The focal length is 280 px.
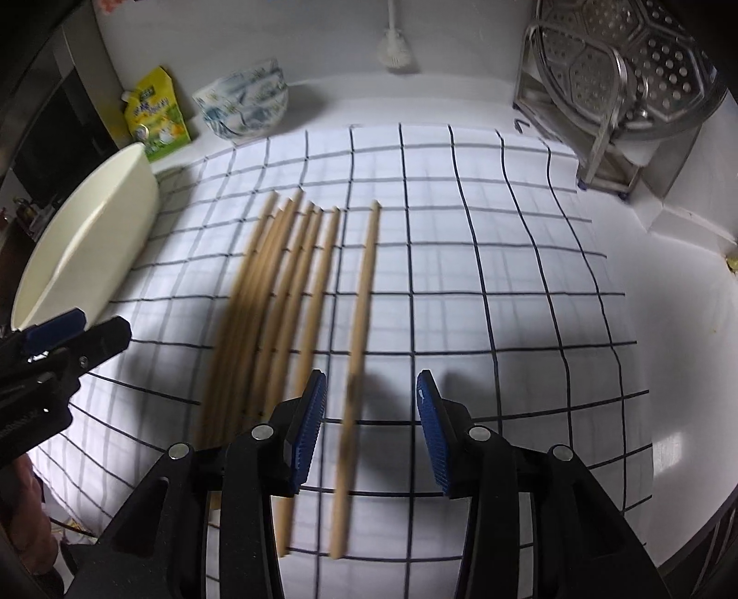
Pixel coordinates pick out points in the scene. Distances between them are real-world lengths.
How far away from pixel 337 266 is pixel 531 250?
0.461 ft

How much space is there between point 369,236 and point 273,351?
10.3 centimetres

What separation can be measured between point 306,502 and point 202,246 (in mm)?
216

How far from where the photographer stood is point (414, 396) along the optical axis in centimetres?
14.6

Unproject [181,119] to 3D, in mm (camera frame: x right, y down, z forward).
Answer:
(-320, -330, 311)

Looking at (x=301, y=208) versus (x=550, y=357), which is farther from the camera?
(x=301, y=208)

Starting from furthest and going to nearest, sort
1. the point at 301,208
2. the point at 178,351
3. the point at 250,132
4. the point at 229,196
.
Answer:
the point at 250,132
the point at 229,196
the point at 301,208
the point at 178,351

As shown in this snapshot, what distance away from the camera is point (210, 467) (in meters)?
0.064

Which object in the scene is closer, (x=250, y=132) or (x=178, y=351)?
(x=178, y=351)

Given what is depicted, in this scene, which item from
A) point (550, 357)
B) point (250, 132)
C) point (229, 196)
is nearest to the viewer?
point (550, 357)

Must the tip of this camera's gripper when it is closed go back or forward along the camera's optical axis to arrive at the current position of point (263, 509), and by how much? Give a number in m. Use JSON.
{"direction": "back", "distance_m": 0.080}

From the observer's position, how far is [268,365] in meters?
0.159

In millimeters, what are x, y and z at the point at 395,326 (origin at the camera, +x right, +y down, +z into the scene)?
(14, 7, 165)

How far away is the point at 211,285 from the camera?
0.631ft

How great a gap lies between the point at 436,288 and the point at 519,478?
0.419 feet

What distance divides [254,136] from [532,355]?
0.371m

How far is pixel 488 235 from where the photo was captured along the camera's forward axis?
0.621 ft

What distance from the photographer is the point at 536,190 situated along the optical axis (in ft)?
0.685

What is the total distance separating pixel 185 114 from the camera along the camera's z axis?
12.67 inches

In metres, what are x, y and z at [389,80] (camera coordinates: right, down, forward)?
(0.028, -0.340, 0.309)

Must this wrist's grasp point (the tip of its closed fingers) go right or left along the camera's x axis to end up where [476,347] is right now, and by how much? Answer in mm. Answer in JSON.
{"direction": "right", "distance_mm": 59}

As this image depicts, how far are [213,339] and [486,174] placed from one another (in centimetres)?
26.0

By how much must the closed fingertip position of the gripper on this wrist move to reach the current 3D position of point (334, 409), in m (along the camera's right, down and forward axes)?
(-0.021, 0.015, 0.017)

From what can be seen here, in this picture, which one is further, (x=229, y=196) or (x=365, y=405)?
(x=229, y=196)

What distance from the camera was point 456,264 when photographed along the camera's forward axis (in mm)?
181

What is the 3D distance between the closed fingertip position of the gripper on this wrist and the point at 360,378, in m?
0.025

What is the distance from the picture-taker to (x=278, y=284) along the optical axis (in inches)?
7.33
